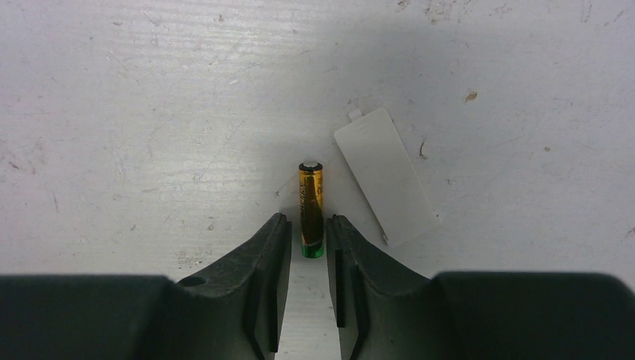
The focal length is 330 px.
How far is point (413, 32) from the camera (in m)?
0.124
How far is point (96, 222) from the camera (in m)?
0.151
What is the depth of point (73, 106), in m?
0.133
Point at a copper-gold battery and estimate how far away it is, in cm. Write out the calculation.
Position in the image: (311, 215)
Opposite edges: (310, 161), (312, 257)
Span in pixels = sqrt((312 - 310)^2 + (257 - 161)^2) = 96 px
Real span ≈ 4.5 cm
Distance from the camera = focal length * real span / span in pixels = 330 * 4.5 / 96 = 15.5 cm
